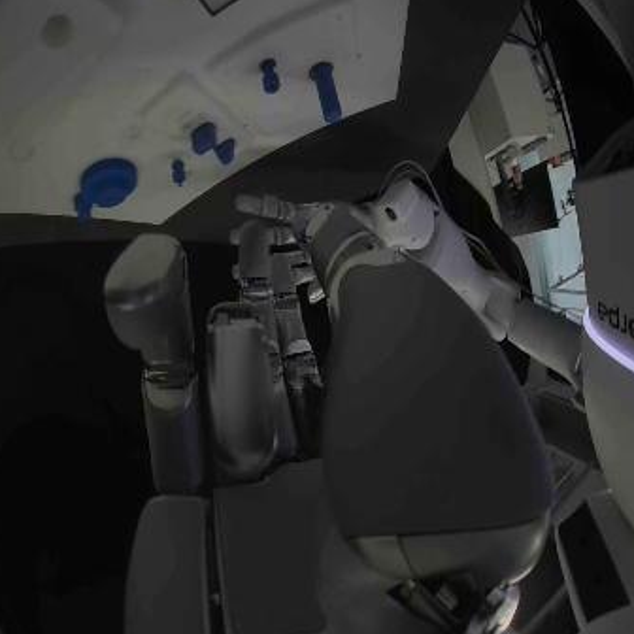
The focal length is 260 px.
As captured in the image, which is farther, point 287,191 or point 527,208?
point 527,208

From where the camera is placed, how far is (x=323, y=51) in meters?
0.164

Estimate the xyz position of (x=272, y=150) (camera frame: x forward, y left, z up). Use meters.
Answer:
(0.303, 0.061, 0.174)

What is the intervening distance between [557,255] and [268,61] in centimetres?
398.3

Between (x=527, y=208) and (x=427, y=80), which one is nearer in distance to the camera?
(x=427, y=80)

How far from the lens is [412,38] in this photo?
0.557ft

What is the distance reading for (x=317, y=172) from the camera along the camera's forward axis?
17.16 inches

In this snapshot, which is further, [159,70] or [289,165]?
[289,165]

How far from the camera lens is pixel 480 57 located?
0.197 meters

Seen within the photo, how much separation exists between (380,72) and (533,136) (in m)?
1.713

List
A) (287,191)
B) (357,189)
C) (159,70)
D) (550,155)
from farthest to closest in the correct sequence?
(550,155), (357,189), (287,191), (159,70)

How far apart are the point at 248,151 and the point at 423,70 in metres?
0.223

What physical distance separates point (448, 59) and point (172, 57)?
27.4 centimetres

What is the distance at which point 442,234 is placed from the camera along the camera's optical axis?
1.347 ft

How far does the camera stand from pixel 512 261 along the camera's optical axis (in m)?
1.216

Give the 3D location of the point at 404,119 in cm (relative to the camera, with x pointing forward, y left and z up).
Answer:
(32.8, -13.0, 24.3)

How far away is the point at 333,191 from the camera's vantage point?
569mm

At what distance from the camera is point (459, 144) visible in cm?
131.8

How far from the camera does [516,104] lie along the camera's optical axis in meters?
1.053

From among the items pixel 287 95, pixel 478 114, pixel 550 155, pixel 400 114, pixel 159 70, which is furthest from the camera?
pixel 550 155

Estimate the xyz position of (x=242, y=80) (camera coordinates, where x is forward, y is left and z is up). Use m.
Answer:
(0.169, 0.065, 0.153)

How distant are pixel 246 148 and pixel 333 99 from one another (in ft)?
0.446

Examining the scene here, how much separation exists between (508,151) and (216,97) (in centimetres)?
190.3
